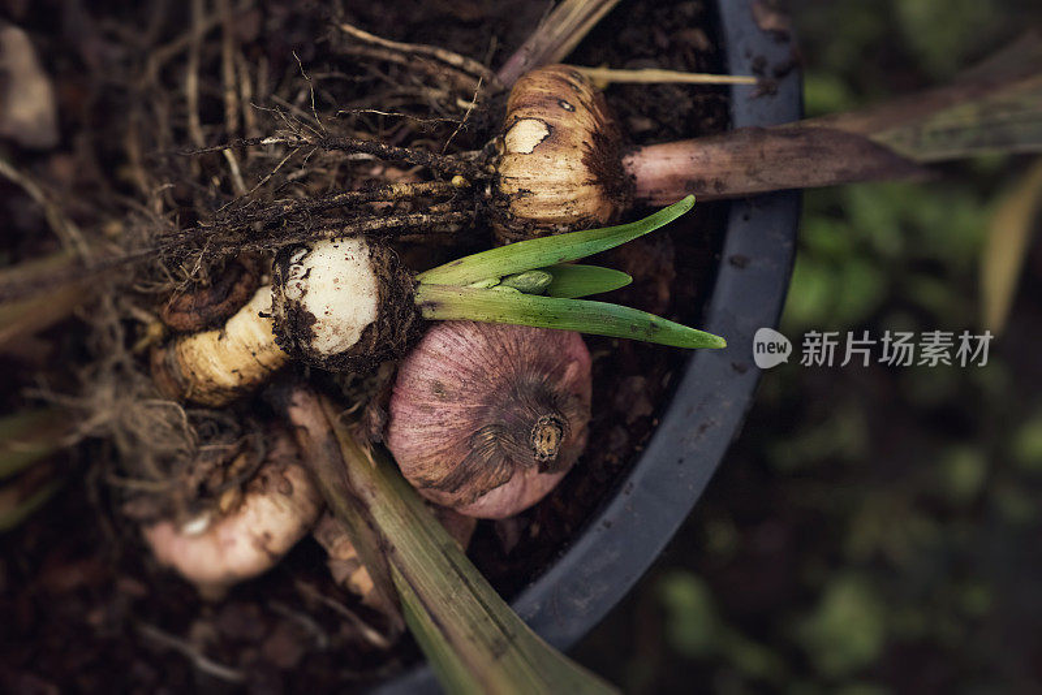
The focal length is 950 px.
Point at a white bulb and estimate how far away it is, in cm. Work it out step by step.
Position in the image: (332, 292)
Edge pixels: (330, 240), (335, 354)
Size in pixels = sqrt((335 - 330)^2 + (354 - 240)^2) = 114 px
True size: about 2.4 cm
Depth = focal length * true size / size in pixels = 950 * 2.4 / 114 = 20.0 cm
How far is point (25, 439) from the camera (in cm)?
25.8
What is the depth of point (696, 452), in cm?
22.0
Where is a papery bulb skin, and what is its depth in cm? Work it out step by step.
Position in the image: (489, 415)
Edge pixels: (403, 470), (588, 350)
Size in pixels = sqrt((588 - 403)^2 + (470 - 350)^2) = 221 px
True size: about 4.9 cm
Depth = focal length * true size / size in pixels = 950 * 4.9 / 221 = 21.1 cm
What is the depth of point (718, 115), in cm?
23.2
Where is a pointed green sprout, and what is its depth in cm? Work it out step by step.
Position in the image: (559, 281)
Edge pixels: (418, 284), (726, 344)
Size in pixels = sqrt((726 - 418)^2 + (344 - 284)^2) = 314 px
True size: about 6.6 cm
Depth = focal length * true size / size in pixels = 950 * 6.6 / 314 = 20.0 cm
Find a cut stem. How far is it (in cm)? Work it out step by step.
Position in the image: (659, 77)
Edge pixels: (569, 67), (758, 81)
Size in pixels = sqrt((758 - 569)^2 + (81 - 67)^2) = 190 px
True size: about 4.5 cm
Depth = focal length * true size / size in pixels = 950 * 4.5 / 190 = 22.5 cm
